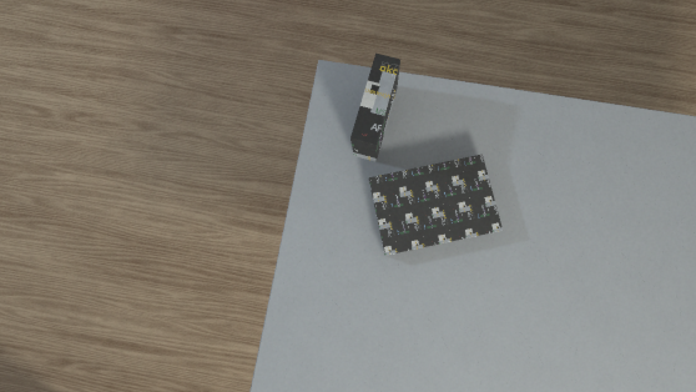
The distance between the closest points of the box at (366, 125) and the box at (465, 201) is 3cm.
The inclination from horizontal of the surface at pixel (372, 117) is 0°.
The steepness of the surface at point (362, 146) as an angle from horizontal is 89°.
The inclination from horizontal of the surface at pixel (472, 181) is 0°.
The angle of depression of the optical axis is 81°.
